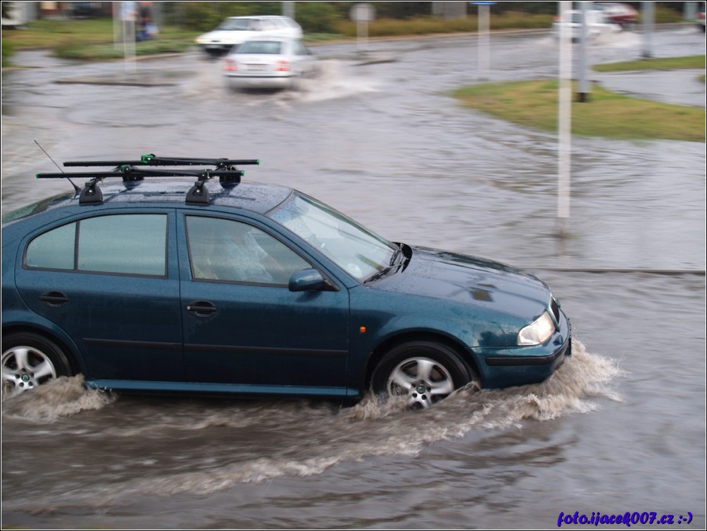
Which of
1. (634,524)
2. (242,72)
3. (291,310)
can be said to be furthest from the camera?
(242,72)

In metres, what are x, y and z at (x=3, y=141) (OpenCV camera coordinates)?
(-6.47, -2.29, 18.11)

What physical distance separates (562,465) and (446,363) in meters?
0.98

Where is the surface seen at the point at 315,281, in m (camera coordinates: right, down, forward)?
(-0.24, 0.10, 6.13)

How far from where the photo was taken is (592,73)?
30.3 m

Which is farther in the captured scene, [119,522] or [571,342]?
[571,342]

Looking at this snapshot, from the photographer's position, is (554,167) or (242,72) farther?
(242,72)

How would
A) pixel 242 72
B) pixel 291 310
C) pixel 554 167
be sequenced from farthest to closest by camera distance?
1. pixel 242 72
2. pixel 554 167
3. pixel 291 310

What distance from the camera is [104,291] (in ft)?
20.8

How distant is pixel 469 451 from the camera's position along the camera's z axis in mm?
5883

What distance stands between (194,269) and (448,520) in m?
2.37

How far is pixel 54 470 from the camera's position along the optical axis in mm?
5746

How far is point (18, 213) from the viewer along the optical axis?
704 cm

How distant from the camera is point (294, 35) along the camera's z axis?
3716 centimetres

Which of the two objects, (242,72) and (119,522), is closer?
(119,522)

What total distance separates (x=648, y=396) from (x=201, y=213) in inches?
129

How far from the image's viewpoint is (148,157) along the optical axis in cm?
707

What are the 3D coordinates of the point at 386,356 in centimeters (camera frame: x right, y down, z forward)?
(21, 58, 624)

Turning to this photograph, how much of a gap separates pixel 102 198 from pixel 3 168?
31.8 feet

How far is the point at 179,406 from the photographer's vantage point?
6695 mm

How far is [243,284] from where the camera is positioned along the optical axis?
6.29 m

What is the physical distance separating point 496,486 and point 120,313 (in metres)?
2.64

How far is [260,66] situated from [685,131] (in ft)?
37.4
